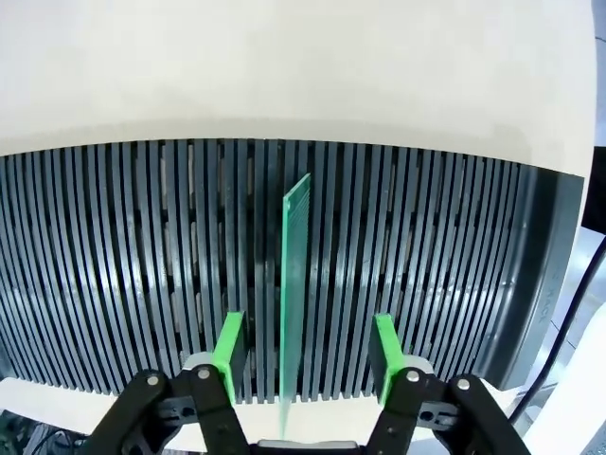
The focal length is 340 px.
The depth at the spot at pixel (196, 36) is 16.5 cm.
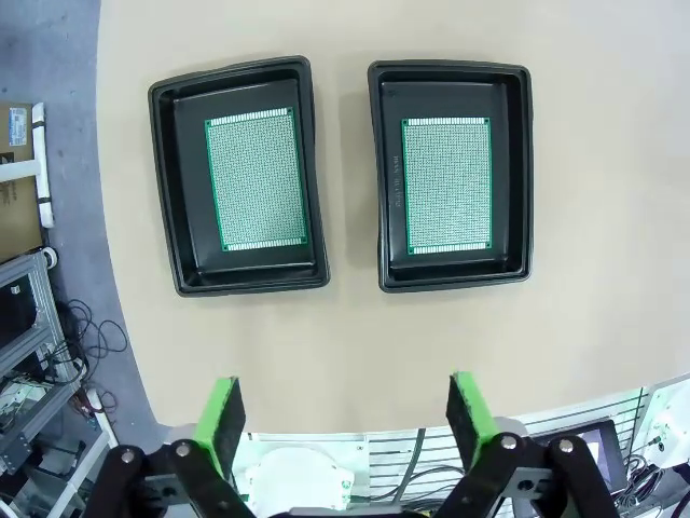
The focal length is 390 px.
The depth at the spot at pixel (153, 31) is 28.6 cm.
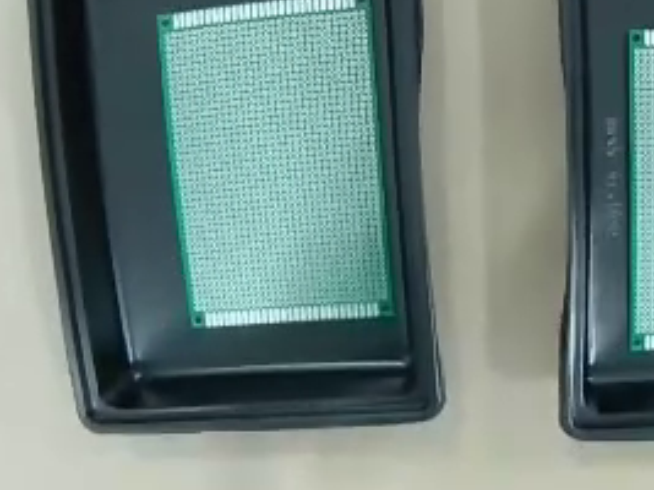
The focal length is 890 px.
The depth at the spot at pixel (407, 211) is 29.5 cm.
